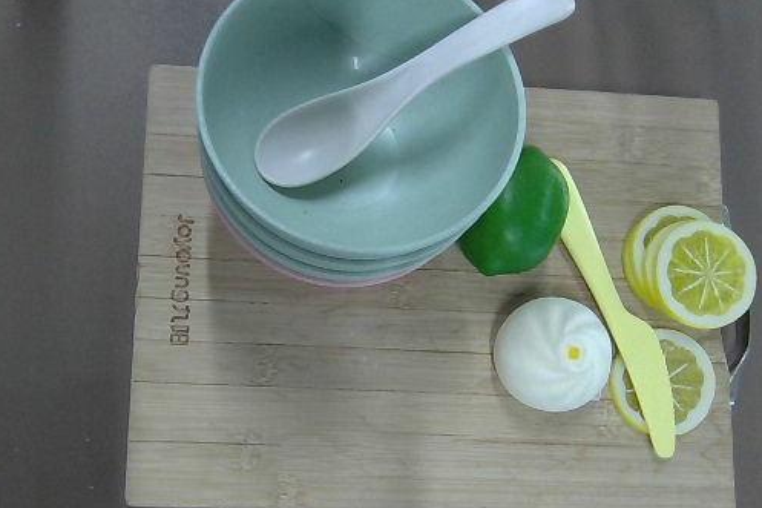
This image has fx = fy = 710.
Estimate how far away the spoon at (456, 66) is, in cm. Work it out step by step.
Real size ≈ 14.8 cm
Edge pixels: (257, 168), (573, 8)
Size in the image = √((573 − 257)² + (168 − 8)²) = 354 px
Distance = focal length × real size / size in the image = 710 × 14.8 / 354 = 29.7 cm
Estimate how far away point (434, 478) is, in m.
0.381
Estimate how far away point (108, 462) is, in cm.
37.6
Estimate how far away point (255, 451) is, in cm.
37.5
